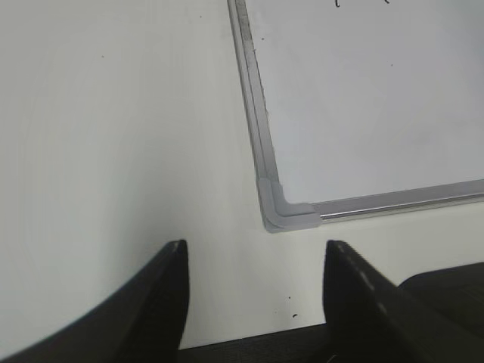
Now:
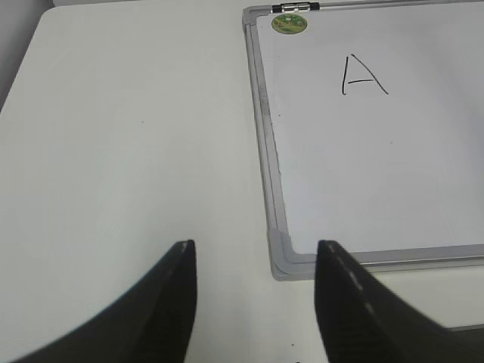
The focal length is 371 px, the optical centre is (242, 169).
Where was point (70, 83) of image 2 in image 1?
[10, 11]
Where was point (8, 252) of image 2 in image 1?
out of view
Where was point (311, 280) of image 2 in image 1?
[306, 231]
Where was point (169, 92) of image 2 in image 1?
[129, 15]
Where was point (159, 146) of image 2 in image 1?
[125, 86]
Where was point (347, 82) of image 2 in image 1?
out of view
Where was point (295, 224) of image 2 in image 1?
[286, 171]
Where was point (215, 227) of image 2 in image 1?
[198, 179]
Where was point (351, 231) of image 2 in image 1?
[347, 175]
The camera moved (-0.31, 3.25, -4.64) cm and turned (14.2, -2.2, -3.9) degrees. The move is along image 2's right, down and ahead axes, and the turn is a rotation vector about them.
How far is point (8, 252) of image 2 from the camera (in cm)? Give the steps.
In image 1: out of view, so can't triangulate
Depth by eye ≈ 37.2 cm
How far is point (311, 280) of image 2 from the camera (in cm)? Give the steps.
In image 1: (306, 231)
Lens distortion: small
Corrected for the turn = (306, 231) rotated by (-14.2, 2.2, 3.9) degrees = (318, 338)
Parallax in y = 338 − 280 = 58 px
Pixels from centre = 338 − 169 = 169 px
Depth = (focal length × move down − pixels from centre × move ahead) / parallax = (371 × 3.25 − 169 × (-4.64)) / 58 = (1205.75 − (-784.16)) / 58 = 1989.91 / 58 = 34.3 cm
